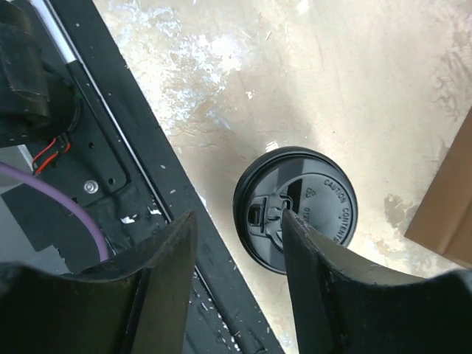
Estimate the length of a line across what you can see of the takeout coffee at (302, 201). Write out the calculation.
True size: about 8.3 cm
Edges: (237, 231), (349, 180)
Apparent size = sqrt((349 - 237)^2 + (231 - 180)^2) = 123 px
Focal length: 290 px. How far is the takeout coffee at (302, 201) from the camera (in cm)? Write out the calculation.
Distance from the camera = focal length * true size / apparent size = 290 * 8.3 / 123 = 19.6 cm
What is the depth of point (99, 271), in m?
0.07
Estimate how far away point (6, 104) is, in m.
0.16
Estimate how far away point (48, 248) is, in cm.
28.7
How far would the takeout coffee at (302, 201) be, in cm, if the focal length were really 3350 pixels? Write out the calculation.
Distance from the camera = focal length * true size / apparent size = 3350 * 8.3 / 123 = 226.1 cm
